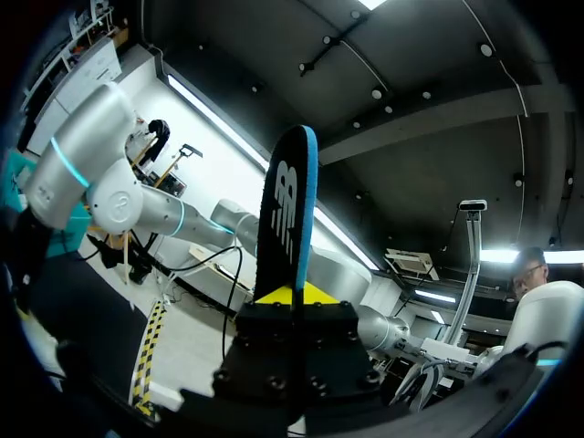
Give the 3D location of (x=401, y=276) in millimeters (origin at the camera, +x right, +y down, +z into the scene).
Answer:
(2520, 1547, 4031)

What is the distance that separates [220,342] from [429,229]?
395.1cm

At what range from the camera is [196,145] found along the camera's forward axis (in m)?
2.76

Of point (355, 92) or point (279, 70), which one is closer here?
point (355, 92)

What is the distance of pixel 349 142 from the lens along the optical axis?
2.29 metres

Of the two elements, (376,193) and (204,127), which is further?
(376,193)

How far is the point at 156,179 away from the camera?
7.290 ft

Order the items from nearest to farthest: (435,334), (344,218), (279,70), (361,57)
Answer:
(361,57), (279,70), (344,218), (435,334)

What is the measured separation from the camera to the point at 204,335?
5.836 feet

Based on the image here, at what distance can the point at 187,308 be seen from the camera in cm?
210.5

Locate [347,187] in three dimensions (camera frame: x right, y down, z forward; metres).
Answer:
(0.949, -0.495, 3.664)

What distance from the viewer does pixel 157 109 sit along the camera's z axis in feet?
7.82

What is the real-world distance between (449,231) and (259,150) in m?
3.63

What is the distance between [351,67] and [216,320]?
385.7 cm

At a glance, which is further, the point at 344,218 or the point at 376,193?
the point at 344,218

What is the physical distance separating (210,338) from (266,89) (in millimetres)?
3719

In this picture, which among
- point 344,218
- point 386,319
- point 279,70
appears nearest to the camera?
point 386,319

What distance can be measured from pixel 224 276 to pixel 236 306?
0.98 m

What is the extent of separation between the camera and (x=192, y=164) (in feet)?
8.92

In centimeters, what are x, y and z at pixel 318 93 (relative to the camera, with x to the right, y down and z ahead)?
(26.6, -164.5, 227.8)

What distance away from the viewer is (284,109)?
9.471 ft

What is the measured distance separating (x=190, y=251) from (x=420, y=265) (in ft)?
12.90

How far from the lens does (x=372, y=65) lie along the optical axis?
1.51 metres
